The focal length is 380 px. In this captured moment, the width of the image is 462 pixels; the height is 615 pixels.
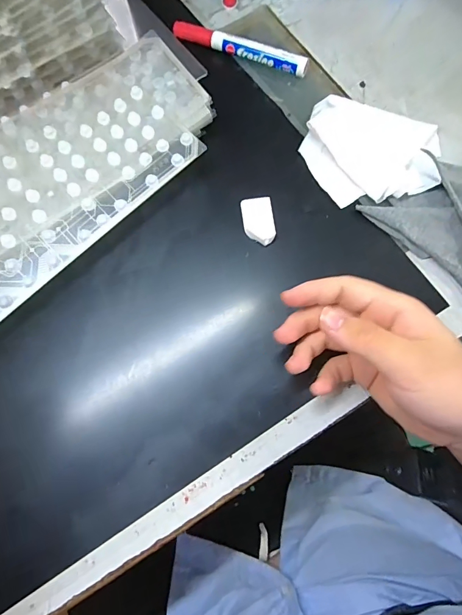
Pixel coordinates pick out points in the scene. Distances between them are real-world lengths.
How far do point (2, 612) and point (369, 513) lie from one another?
0.35 meters

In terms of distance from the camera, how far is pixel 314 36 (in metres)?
0.39

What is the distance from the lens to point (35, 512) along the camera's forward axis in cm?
28.2

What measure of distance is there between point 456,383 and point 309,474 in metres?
0.31

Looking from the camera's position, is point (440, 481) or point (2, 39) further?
point (2, 39)

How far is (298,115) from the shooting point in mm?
358

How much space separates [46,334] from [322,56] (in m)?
0.38

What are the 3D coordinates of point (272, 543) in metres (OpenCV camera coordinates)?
(0.045, 0.256, 0.409)

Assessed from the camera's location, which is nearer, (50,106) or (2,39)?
(2,39)

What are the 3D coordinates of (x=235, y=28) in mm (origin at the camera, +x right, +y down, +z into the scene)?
(5, -299, 404)

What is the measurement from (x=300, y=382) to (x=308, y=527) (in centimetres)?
21.4

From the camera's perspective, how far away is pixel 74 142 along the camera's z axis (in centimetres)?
32.7

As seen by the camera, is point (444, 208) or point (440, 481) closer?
point (440, 481)

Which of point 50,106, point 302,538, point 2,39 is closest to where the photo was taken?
point 2,39

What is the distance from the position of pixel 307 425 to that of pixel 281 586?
183 mm

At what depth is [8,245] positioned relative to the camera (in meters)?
0.30

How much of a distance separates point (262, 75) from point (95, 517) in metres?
0.42

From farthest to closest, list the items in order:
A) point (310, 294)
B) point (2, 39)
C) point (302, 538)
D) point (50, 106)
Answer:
point (302, 538)
point (50, 106)
point (2, 39)
point (310, 294)

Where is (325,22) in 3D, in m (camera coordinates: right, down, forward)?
(0.099, -0.300, 0.397)

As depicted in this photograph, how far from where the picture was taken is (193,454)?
0.907 ft

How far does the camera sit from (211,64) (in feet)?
1.26

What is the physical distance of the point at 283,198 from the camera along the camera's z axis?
333mm

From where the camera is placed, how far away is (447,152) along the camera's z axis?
351 millimetres
